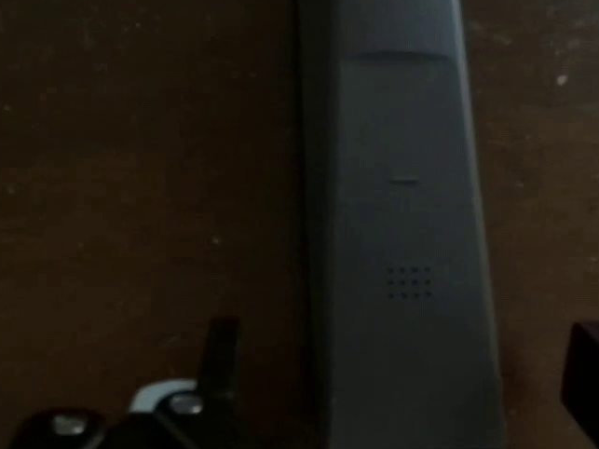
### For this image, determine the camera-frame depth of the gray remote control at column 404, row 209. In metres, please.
I'd say 0.171 m.

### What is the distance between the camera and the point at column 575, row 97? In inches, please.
It's 8.1 in away.

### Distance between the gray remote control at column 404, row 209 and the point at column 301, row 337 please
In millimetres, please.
Around 43 mm.

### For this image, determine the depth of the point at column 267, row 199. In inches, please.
That's 7.3 in.

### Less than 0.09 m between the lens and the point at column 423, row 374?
No

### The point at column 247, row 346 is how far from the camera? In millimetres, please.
Estimated at 176 mm.

